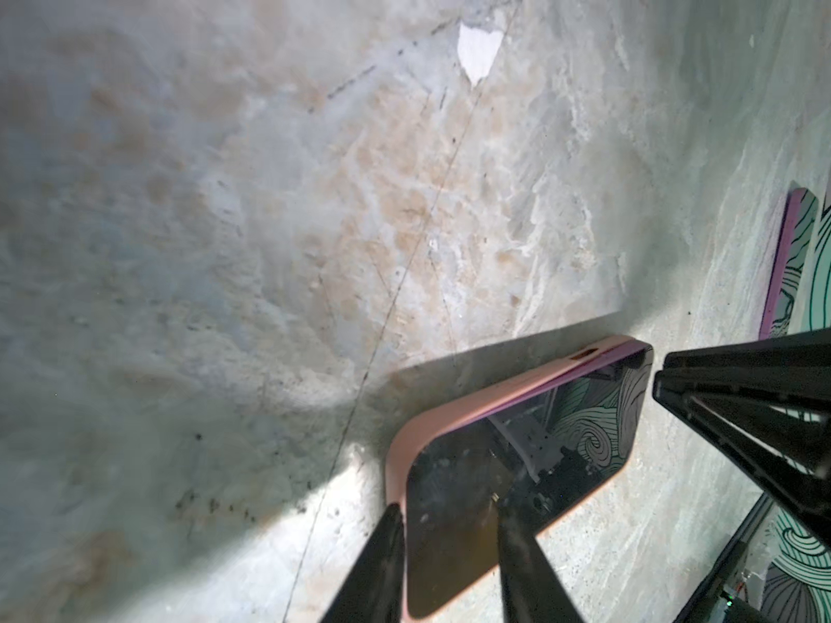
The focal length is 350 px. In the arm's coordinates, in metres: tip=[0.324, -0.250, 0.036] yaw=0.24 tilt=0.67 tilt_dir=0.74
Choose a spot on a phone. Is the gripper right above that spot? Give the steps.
Phone: at (520, 448)
Where the gripper would land: (417, 493)
Gap right in the image ≈ 0.044 m
Gap up in the image ≈ -0.001 m
Image right, in the arm's axes = (cos(yaw), sin(yaw)) = (cos(0.24), sin(0.24)) = (0.971, 0.238)
Image up, in the arm's axes = (-sin(yaw), cos(yaw)) = (-0.238, 0.971)
Move = gap right · image right + gap up · image up = 0.044 · (0.971, 0.238) + (-0.001) · (-0.238, 0.971) = (0.043, 0.010) m
Target = tip + move = (0.324, -0.250) + (0.043, 0.010) = (0.367, -0.240) m
Length of the move = √(0.043² + 0.010²) = 0.044 m
Lined up (within 0.02 m)? 0.044 ≥ 0.02, so no
